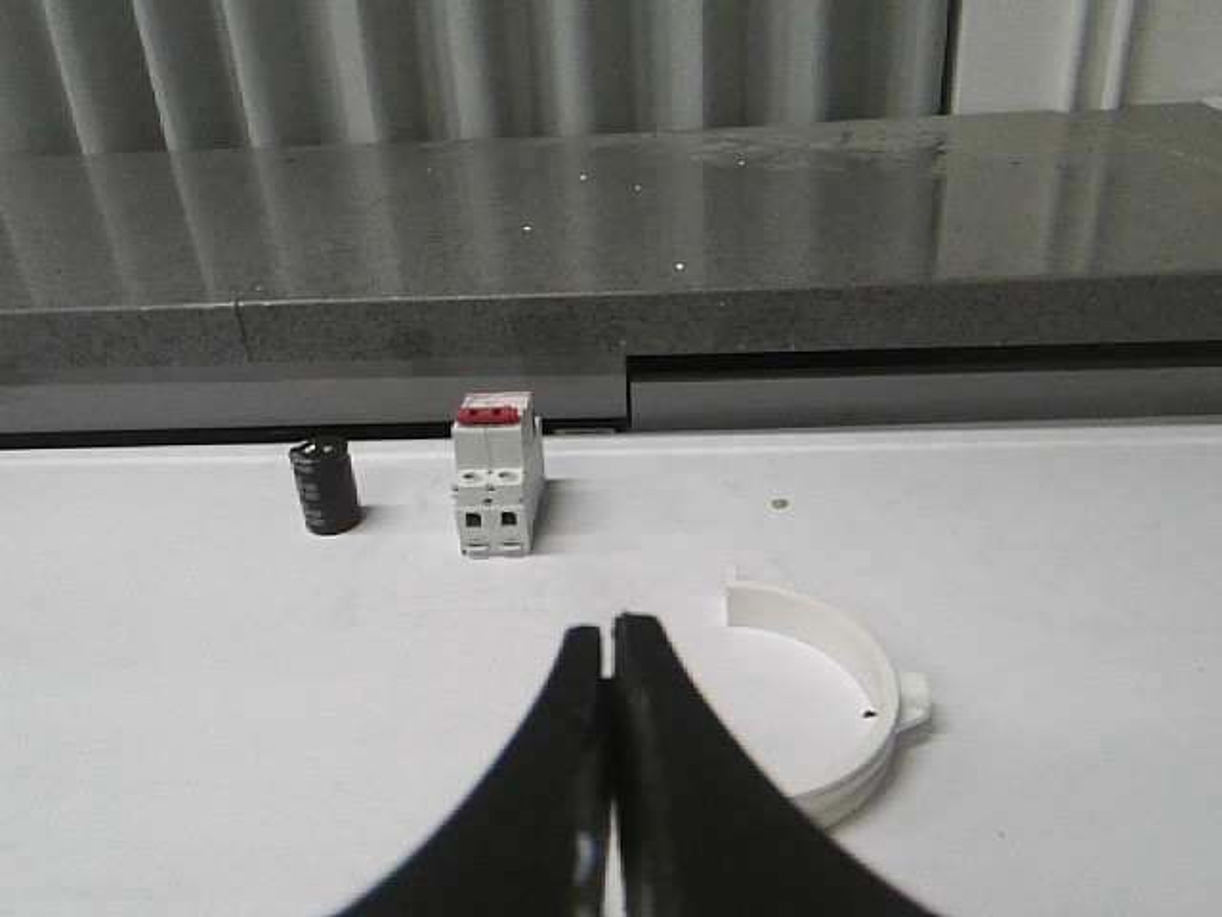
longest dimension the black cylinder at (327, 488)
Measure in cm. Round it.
Best guess, 5 cm.
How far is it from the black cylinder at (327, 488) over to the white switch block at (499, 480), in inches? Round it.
roughly 4 in
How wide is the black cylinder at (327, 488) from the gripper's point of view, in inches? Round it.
I'd estimate 1 in.
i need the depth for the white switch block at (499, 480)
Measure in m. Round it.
I'd estimate 0.46 m.
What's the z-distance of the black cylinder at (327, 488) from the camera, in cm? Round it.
It's 49 cm away.
